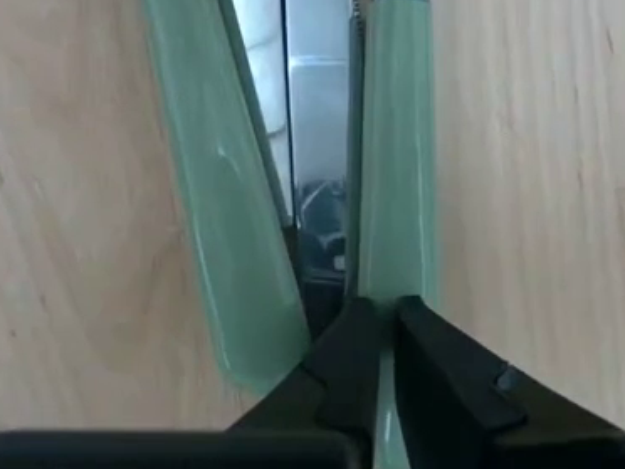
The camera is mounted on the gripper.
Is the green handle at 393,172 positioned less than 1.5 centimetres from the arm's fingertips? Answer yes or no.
no
